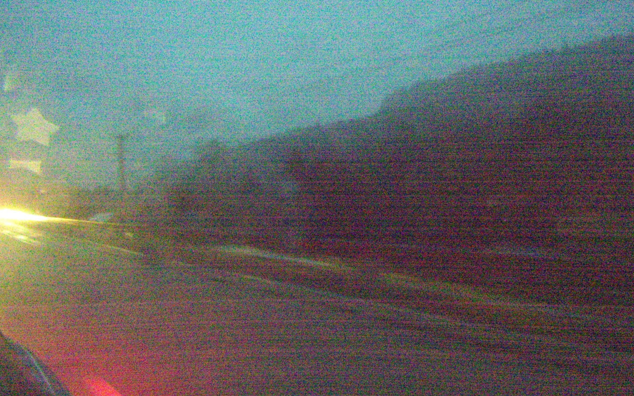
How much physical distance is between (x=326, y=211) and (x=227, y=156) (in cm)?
5166

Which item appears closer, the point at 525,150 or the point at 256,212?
the point at 525,150

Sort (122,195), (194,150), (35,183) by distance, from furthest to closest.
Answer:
(194,150) → (35,183) → (122,195)

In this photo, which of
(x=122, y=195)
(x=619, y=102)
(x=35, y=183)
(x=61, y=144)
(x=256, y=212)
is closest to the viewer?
(x=61, y=144)

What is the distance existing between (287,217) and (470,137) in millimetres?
14087

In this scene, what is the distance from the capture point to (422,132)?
22.5 metres

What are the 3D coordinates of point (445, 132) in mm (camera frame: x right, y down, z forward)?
(7348, -3662, 19758)

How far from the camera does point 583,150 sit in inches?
610

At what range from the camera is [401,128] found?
21.7 meters

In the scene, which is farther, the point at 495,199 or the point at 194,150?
the point at 194,150

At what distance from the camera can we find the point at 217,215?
1380 inches

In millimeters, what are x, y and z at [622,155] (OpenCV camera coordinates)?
(11800, -1581, 13448)

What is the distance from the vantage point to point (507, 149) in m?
16.3

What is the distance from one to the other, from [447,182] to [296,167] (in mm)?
50892

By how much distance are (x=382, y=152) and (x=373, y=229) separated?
5645 millimetres

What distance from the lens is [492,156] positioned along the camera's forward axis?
56.8 ft

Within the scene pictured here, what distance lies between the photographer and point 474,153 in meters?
20.6

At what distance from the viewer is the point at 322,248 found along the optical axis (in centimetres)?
2234

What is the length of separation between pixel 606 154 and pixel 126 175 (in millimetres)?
26854

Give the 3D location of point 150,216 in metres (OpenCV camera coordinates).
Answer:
(-21.62, 2.31, 44.20)

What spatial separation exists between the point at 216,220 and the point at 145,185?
60.0 feet

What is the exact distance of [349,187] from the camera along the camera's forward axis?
22431mm
